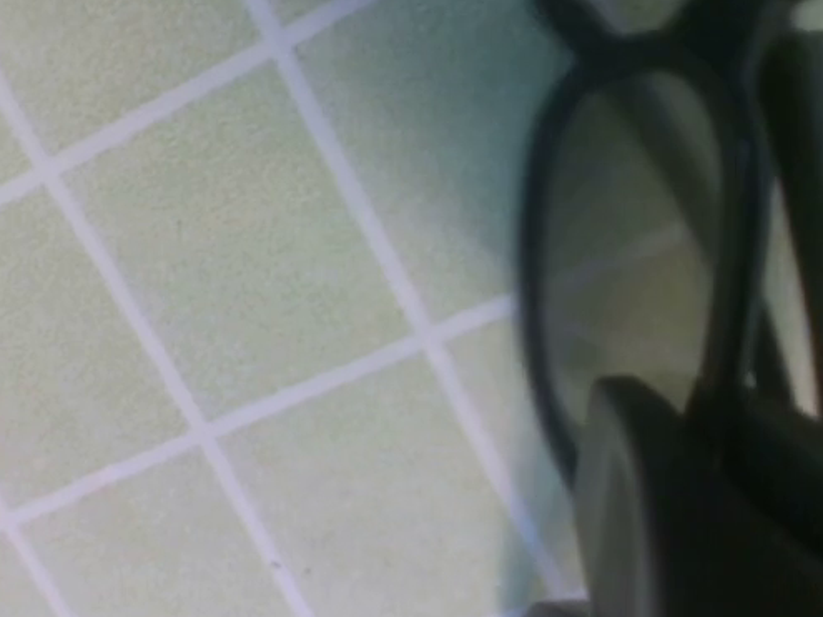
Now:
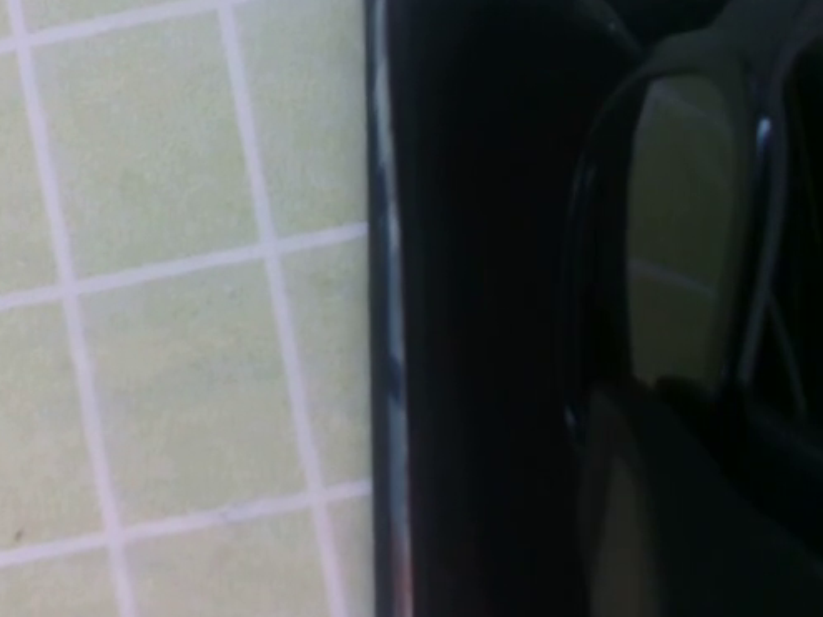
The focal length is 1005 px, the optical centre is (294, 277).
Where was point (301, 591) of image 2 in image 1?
out of view
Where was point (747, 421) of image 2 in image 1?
on the gripper
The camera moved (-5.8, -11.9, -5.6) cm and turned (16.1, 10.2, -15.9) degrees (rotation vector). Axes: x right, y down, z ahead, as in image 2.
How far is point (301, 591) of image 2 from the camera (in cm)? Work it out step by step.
In image 1: out of view, so can't triangulate
Depth by eye: about 20.4 cm
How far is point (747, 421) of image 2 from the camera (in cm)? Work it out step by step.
In image 1: it moves with the camera, so can't triangulate
Depth by eye: about 10.4 cm
